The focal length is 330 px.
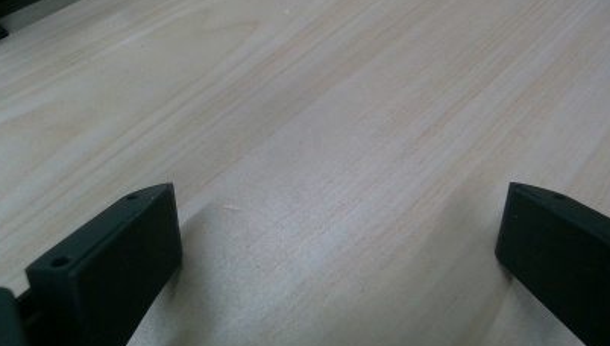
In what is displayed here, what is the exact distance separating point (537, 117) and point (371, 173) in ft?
0.183

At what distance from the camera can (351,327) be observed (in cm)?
7.2

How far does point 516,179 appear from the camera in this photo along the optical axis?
3.50 inches

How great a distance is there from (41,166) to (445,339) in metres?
0.110

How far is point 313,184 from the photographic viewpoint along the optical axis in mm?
87

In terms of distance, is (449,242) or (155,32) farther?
(155,32)

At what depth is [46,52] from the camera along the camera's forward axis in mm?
107

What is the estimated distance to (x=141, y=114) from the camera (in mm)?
97

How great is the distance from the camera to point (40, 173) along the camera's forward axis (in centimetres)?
8.8

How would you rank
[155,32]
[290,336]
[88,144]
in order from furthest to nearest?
[155,32] → [88,144] → [290,336]

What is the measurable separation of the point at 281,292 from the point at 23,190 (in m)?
0.073

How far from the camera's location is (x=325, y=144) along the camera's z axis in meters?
0.093

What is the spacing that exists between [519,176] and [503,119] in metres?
0.019

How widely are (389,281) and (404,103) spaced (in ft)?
0.175

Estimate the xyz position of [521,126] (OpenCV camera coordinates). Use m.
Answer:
(0.064, -0.014, 0.097)

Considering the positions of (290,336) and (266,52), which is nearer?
(290,336)

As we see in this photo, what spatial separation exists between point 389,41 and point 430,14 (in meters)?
0.022

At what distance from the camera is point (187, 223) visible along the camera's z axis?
0.082 metres

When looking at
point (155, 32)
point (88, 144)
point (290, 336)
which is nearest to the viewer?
point (290, 336)

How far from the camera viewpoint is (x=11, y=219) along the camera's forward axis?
8.2 centimetres

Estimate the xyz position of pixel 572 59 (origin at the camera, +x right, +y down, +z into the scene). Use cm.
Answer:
(9.0, -3.8, 11.0)

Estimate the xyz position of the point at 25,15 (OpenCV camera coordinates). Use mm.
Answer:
(-97, -54, 113)

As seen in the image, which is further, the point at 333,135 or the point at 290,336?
the point at 333,135
